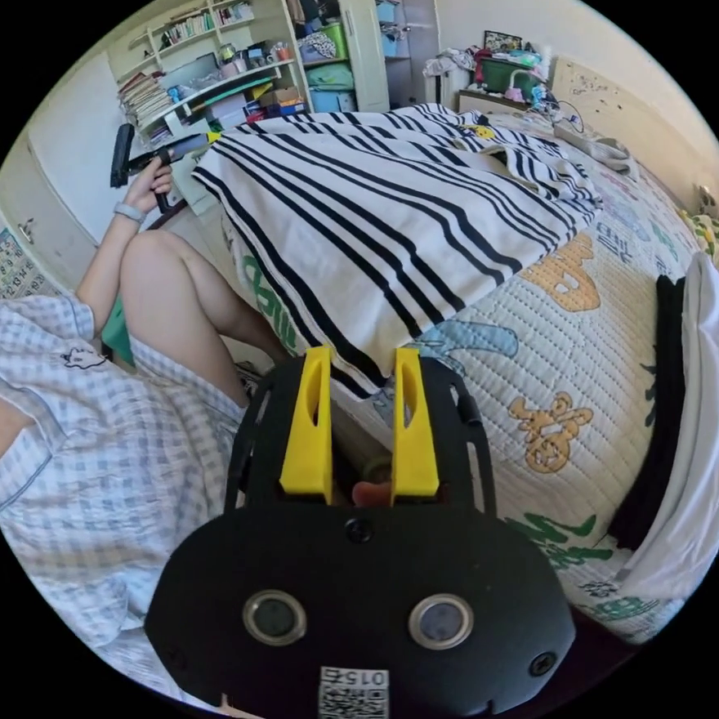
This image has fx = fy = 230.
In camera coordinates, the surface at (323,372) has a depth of 3.8 inches.
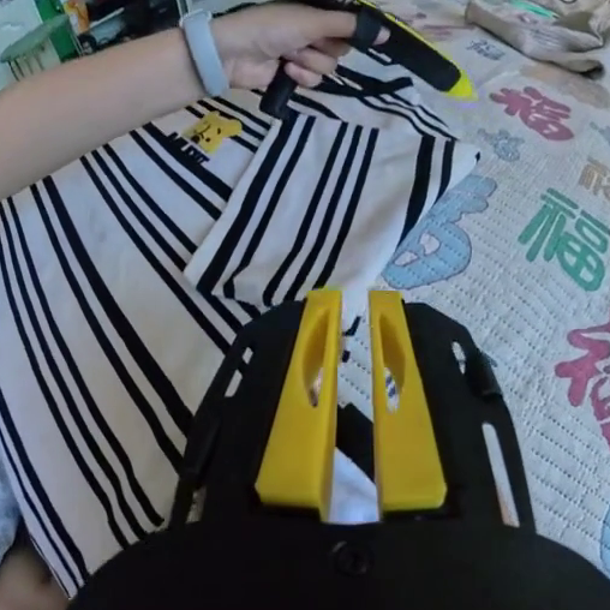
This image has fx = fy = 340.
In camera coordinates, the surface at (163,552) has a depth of 1.9 inches.
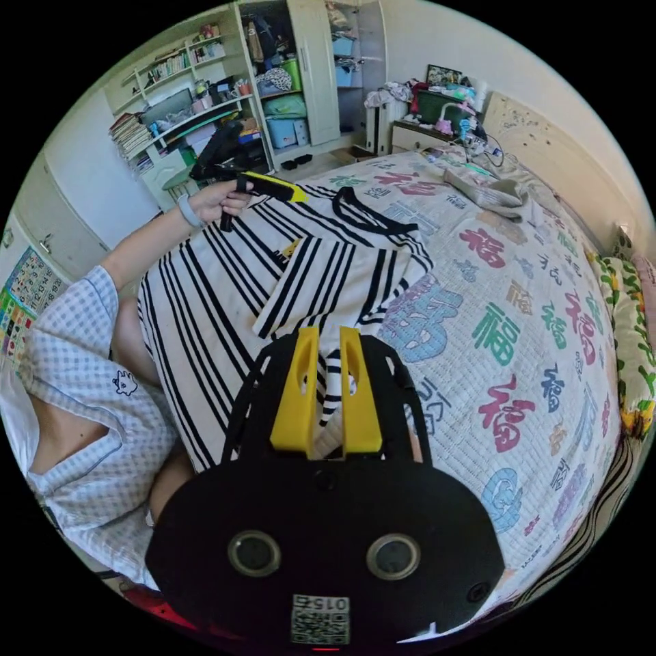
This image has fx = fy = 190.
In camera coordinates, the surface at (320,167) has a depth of 54.0 inches.
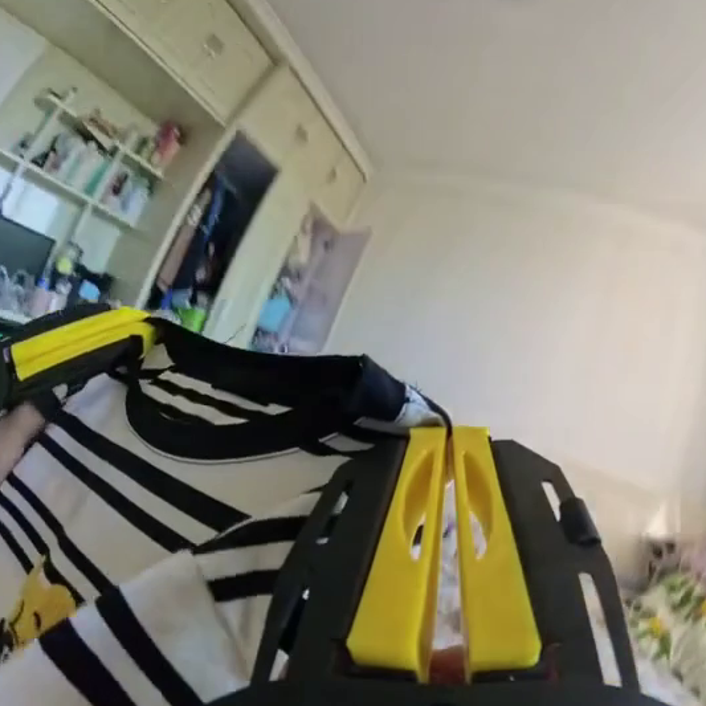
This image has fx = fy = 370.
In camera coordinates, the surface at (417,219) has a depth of 101.0 inches.
